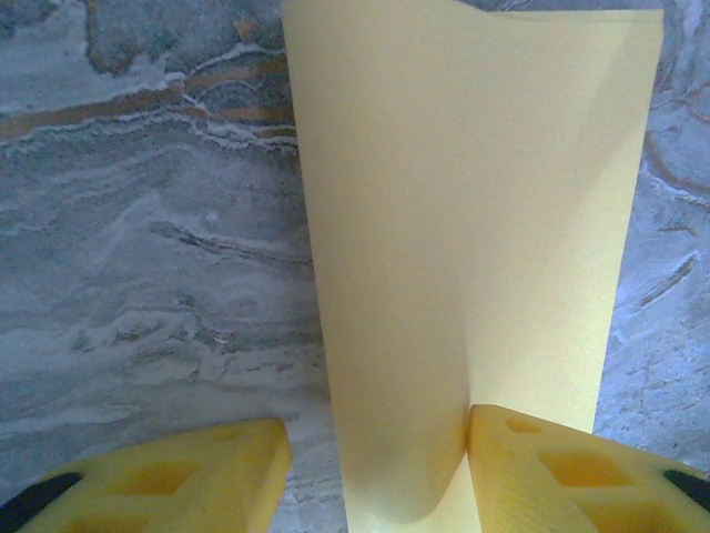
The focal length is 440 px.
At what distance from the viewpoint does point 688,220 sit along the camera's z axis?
12.3 cm

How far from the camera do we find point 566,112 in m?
0.09

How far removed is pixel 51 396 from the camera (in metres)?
0.07

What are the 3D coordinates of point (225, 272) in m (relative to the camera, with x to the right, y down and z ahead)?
(-0.023, 0.001, 0.074)

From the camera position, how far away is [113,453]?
7.0 cm

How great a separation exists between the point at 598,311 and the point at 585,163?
0.04m

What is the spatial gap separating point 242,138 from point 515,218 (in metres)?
0.06

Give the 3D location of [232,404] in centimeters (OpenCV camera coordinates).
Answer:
(-2.5, 2.6, 8.3)

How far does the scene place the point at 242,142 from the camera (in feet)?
0.22

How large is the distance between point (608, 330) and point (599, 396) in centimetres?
2.5

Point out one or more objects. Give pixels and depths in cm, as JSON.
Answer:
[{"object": "bare table", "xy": [144, 278], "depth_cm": 6.9}]

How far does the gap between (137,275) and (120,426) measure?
28 millimetres

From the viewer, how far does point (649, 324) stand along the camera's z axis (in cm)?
13.3

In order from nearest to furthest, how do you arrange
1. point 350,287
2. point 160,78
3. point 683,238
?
point 160,78
point 350,287
point 683,238

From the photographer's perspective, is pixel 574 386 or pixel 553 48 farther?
pixel 574 386

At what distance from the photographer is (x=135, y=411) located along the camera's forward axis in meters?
0.08

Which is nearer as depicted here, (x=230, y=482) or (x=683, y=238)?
(x=230, y=482)

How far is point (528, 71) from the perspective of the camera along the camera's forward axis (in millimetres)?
83
